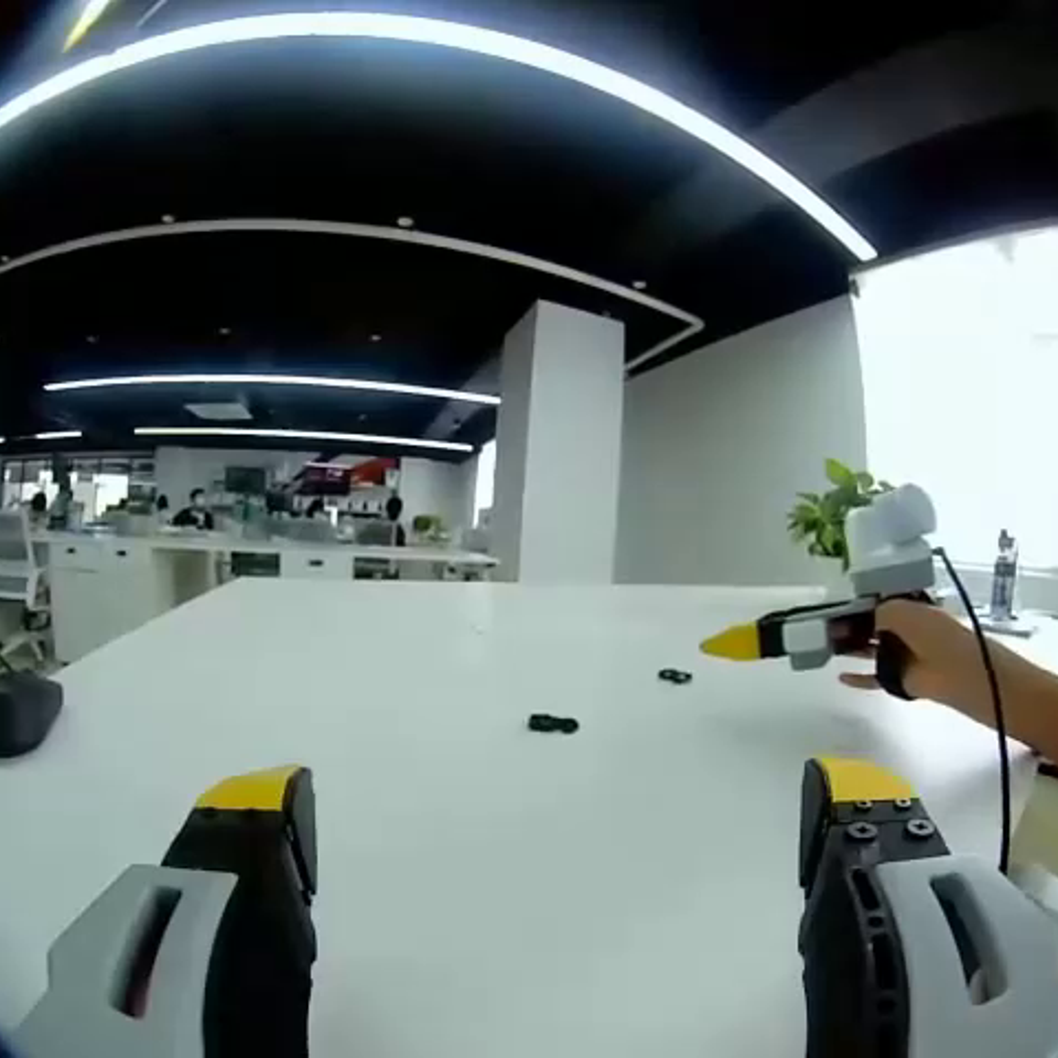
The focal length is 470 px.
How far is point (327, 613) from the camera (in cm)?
62.7
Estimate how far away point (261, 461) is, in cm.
515.8
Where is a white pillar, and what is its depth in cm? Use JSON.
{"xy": [563, 353], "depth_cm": 321.2}
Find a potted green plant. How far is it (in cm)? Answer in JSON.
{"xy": [818, 516], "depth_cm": 101.0}
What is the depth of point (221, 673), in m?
0.327
